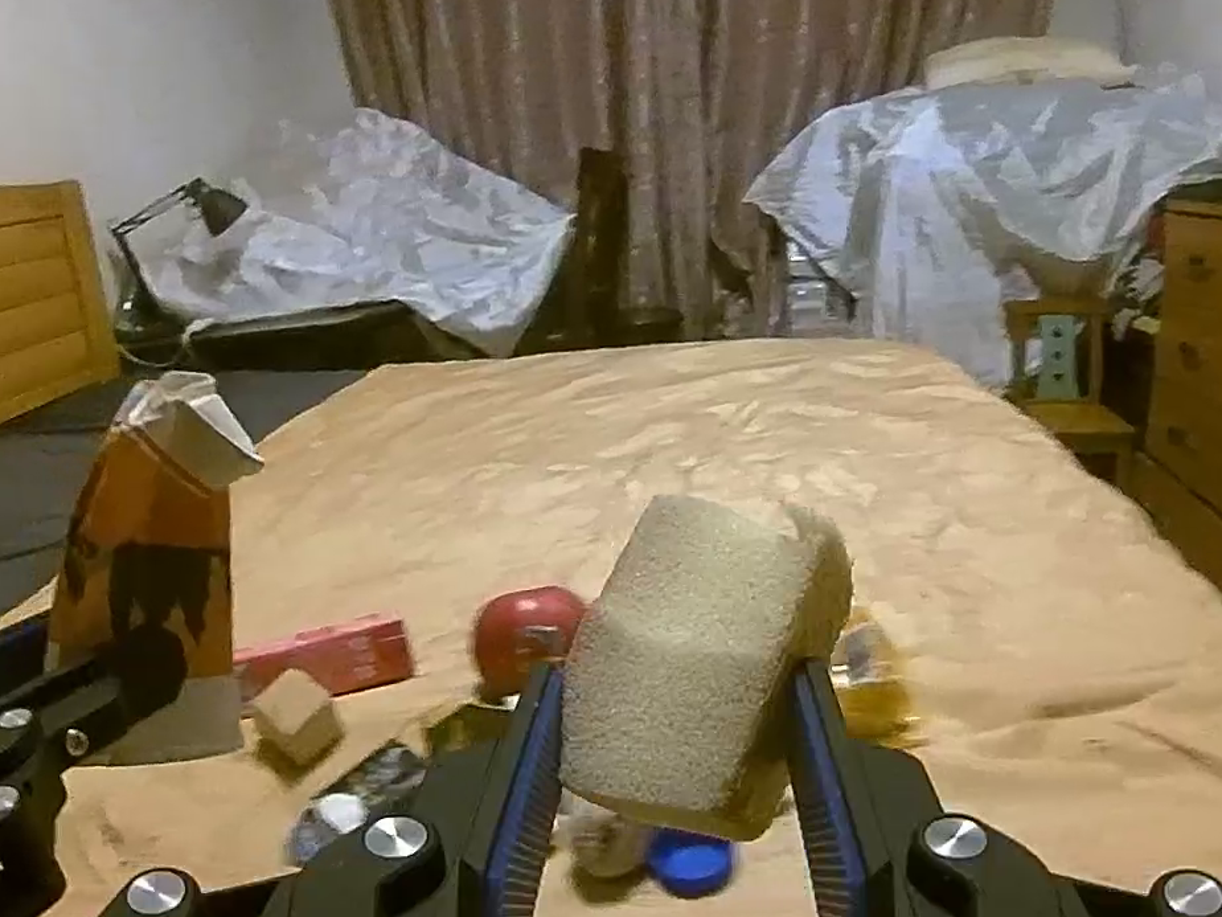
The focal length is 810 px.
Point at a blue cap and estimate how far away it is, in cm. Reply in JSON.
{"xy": [692, 859], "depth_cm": 32.9}
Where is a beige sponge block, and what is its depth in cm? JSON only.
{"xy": [698, 660], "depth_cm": 11.6}
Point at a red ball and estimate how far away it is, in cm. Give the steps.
Location: (527, 627)
Opposite edges: (476, 669), (572, 591)
Size in pixels = sqrt((572 - 476)^2 + (669 - 591)^2) = 124 px
Physical size ≈ 7.4 cm
Distance = focal length * physical size / size in pixels = 810 * 7.4 / 124 = 48.3 cm
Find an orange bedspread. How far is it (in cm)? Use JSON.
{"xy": [1009, 608], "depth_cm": 54.3}
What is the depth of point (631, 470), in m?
0.89
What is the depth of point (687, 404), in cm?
113.7
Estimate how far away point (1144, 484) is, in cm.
165.6
